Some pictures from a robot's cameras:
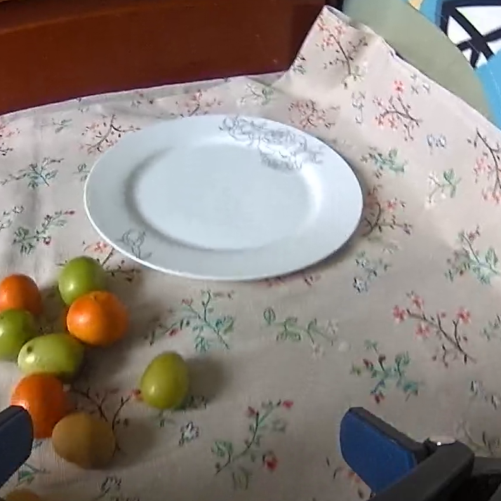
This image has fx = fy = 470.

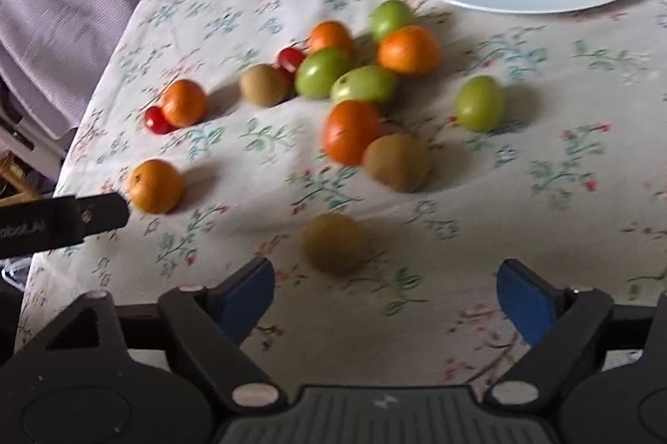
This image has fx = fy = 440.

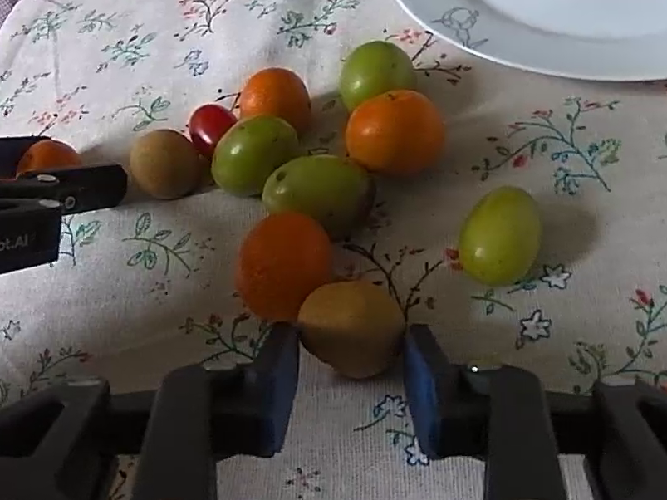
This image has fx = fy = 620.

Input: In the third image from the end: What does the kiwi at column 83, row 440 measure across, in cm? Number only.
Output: 3.0
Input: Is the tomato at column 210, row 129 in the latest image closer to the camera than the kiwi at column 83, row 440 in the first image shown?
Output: no
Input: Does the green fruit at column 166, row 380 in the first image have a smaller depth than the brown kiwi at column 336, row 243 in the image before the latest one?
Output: no
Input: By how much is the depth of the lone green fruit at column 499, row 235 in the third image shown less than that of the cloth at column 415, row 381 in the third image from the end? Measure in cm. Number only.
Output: 6.8
